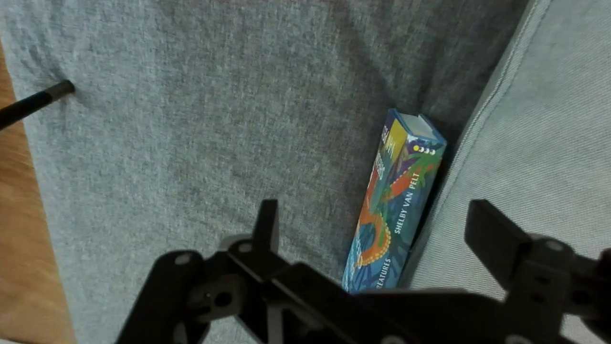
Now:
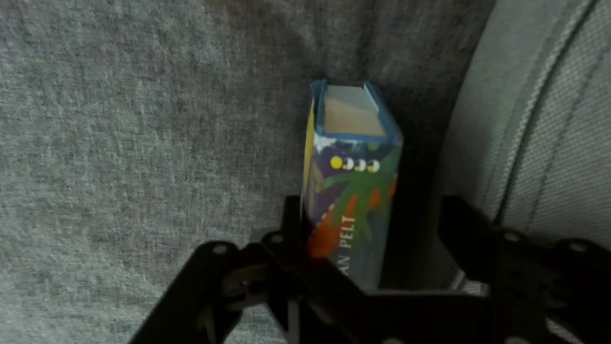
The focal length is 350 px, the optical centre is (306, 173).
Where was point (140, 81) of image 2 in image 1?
[290, 88]
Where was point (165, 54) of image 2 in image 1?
[308, 76]
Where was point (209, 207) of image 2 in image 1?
[305, 170]
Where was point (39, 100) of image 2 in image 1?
[234, 87]
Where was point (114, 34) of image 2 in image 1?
[285, 61]
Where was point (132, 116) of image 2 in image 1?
[279, 106]
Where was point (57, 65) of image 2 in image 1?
[251, 71]
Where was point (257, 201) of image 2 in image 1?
[334, 174]
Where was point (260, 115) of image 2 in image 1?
[350, 121]
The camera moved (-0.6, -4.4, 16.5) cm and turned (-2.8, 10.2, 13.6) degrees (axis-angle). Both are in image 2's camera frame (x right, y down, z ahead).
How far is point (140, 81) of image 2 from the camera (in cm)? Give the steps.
In image 1: (290, 88)
Lens distortion: small
Without the rotation = (290, 88) rotated by (2.8, -10.2, -13.6) degrees = (204, 81)
Disparity in x = 204 - 140 = 64 px
Pixels from centre = 204 - 306 = -102 px
Depth = (focal length * move right - pixels from centre * move ahead) / disparity = (350 * (-0.6) - (-102) * 16.5) / 64 = (-210 - (-1683)) / 64 = 1473 / 64 = 23.0 cm
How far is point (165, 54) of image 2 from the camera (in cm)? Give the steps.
In image 1: (308, 76)
Lens distortion: small
Without the rotation = (308, 76) rotated by (2.8, -10.2, -13.6) degrees = (219, 65)
Disparity in x = 219 - 165 = 54 px
Pixels from centre = 219 - 306 = -87 px
Depth = (focal length * move right - pixels from centre * move ahead) / disparity = (350 * (-0.6) - (-87) * 16.5) / 54 = (-210 - (-1435.5)) / 54 = 1225.5 / 54 = 22.7 cm
